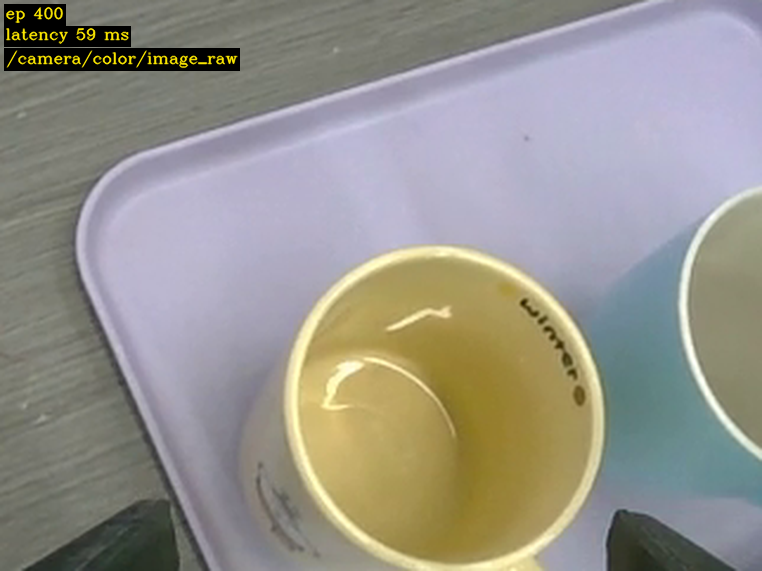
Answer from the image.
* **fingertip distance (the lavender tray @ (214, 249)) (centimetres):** 18.5
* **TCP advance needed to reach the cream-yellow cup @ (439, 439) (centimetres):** 10.9
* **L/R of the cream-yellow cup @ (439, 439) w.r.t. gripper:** right
